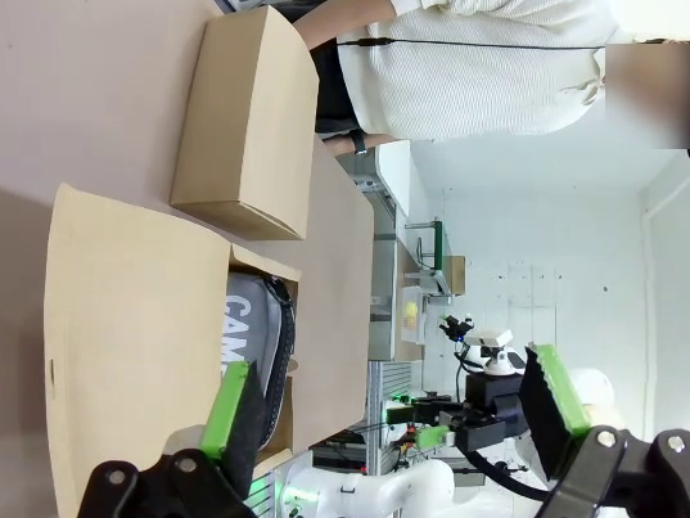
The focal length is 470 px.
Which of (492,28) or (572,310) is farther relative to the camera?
(572,310)

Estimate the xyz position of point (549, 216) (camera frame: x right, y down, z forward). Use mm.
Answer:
(1628, -334, 3468)

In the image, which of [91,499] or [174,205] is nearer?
[91,499]

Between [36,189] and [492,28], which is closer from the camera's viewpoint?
[36,189]

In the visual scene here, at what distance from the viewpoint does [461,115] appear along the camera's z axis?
2.735 ft

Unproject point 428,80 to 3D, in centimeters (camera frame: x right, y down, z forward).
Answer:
(14.8, -32.1, 78.6)

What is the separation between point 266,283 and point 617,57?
683 millimetres

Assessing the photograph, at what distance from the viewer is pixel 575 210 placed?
11.163 ft

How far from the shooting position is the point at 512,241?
139.38 inches

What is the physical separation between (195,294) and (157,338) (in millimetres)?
59

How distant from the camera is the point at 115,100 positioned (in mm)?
378

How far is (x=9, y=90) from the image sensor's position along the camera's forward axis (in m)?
0.265

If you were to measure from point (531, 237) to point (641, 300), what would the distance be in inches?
40.13

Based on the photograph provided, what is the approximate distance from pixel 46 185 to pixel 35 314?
10.0 cm

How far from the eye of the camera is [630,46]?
64.2 centimetres

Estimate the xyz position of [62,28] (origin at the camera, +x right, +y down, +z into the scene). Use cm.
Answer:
(-23.8, -18.8, 30.4)

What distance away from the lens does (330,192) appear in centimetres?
95.7

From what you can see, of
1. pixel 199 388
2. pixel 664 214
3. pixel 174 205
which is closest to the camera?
pixel 199 388

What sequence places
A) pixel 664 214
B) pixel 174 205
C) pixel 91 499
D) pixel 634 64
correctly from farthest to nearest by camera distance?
pixel 664 214 → pixel 634 64 → pixel 174 205 → pixel 91 499

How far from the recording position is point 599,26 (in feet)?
2.141

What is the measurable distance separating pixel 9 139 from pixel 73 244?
0.111 meters

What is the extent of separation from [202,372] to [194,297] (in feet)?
0.214

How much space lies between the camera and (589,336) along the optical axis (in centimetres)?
309.3
